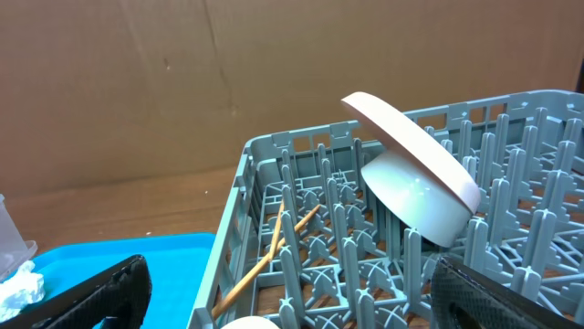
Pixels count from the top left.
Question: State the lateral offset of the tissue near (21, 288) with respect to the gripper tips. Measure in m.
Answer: Left by 0.312m

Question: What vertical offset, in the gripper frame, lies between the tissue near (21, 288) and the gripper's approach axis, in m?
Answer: Down by 0.202m

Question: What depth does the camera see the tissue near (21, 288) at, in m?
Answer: 0.341m

